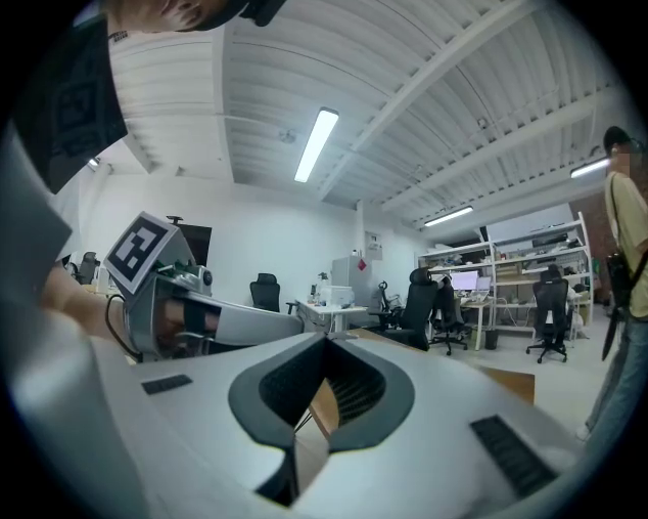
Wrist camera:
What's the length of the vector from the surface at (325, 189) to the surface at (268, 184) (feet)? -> 3.7
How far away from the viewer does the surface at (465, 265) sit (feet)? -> 8.6
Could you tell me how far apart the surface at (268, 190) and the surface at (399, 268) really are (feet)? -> 11.2
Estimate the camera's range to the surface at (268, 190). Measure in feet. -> 9.0
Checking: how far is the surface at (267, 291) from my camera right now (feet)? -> 7.7
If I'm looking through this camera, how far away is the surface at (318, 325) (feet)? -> 7.1
